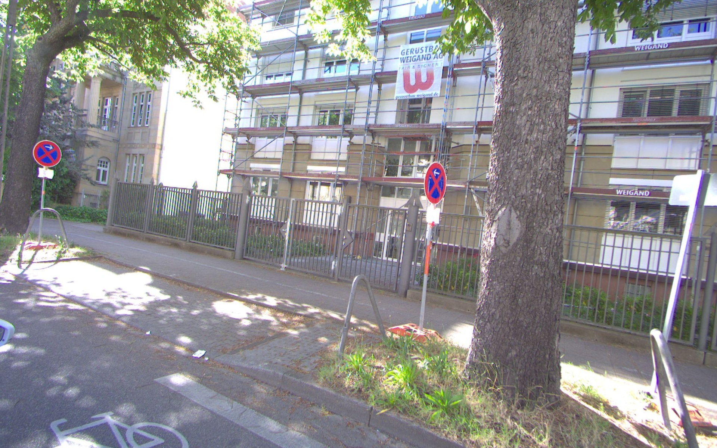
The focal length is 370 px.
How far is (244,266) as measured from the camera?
10.2 m

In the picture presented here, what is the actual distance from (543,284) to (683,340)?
16.4 feet

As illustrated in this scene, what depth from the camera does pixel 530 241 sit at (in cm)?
318

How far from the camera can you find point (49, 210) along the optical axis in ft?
61.9

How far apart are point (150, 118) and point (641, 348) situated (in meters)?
27.0

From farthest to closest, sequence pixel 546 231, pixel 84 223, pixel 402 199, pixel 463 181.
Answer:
pixel 84 223 → pixel 402 199 → pixel 463 181 → pixel 546 231

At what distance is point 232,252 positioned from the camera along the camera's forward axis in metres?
11.4

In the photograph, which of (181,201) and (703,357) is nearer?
(703,357)

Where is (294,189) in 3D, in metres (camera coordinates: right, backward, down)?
(-3.14, -17.73, -2.06)

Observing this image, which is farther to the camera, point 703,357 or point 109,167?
point 109,167

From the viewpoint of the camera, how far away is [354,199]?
16080mm

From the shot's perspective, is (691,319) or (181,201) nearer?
(691,319)

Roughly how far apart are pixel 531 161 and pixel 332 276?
6.89 metres

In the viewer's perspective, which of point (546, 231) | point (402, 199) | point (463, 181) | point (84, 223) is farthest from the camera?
point (84, 223)

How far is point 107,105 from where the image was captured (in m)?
28.8

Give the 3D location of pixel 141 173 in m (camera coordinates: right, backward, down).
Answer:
(-14.58, -24.54, -3.92)

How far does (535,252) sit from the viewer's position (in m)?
3.19

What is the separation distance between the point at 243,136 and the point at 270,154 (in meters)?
1.72

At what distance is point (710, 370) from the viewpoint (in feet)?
18.6

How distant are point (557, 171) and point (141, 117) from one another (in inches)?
1084

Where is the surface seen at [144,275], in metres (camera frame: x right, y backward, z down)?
(-4.65, -7.95, 0.86)

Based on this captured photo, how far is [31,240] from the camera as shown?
9.44 meters

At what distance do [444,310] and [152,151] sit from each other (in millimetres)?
22955
